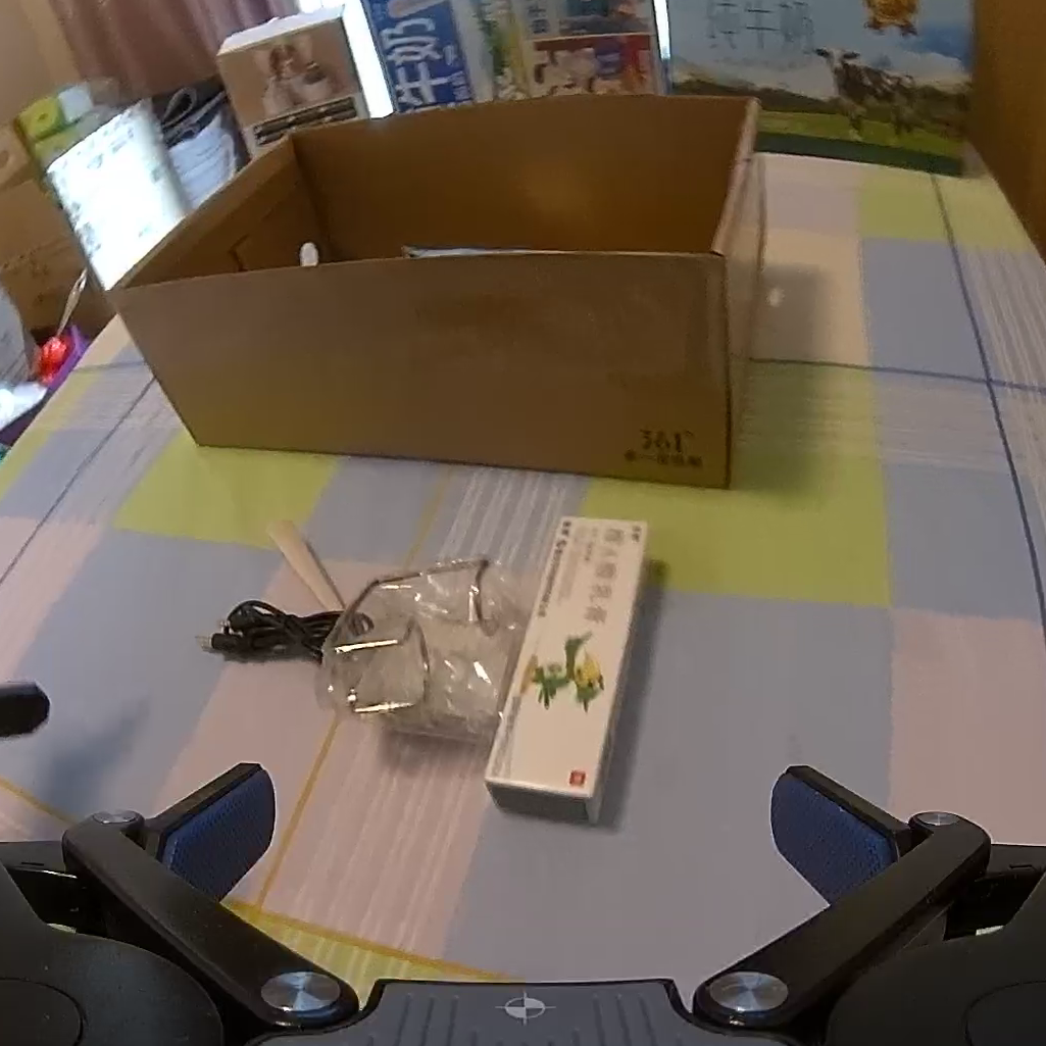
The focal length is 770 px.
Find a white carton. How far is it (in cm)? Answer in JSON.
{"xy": [551, 741], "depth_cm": 25.8}
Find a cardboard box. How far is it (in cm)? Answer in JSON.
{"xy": [590, 341], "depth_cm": 30.5}
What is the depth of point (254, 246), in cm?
46.0
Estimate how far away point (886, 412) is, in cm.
36.8
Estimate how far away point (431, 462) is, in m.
0.402
